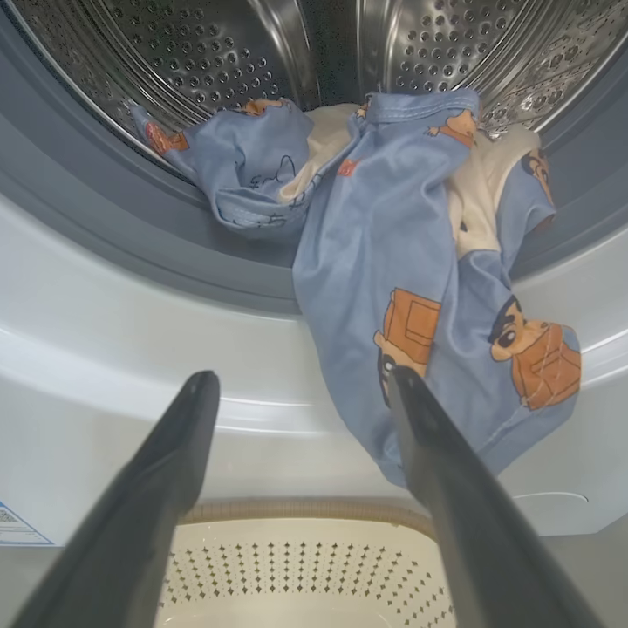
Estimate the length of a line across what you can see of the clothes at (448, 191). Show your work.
Physical span: about 12.5 cm
Opposite edges: (297, 299), (533, 132)
Apparent span = sqrt((533 - 297)^2 + (299 - 132)^2) = 289 px
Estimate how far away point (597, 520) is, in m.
0.371
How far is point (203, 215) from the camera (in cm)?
22.2
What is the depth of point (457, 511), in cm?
6.4
